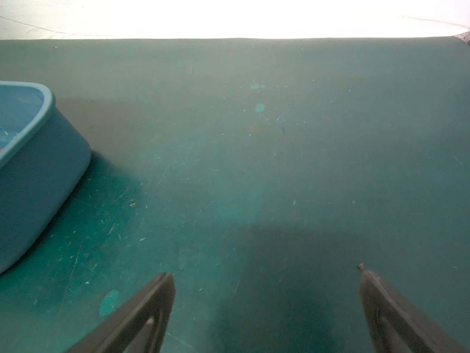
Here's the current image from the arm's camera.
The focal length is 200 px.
Please say distance from gripper finger tip until the blue storage box at (32,153). Measure in m.
=> about 0.205 m
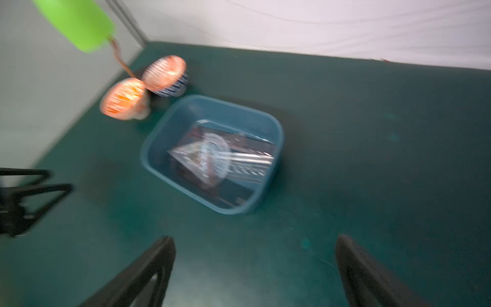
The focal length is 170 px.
Please say distance from gripper finger tip until the blue storage box at (224,116). Measure in m.
=> about 0.304 m
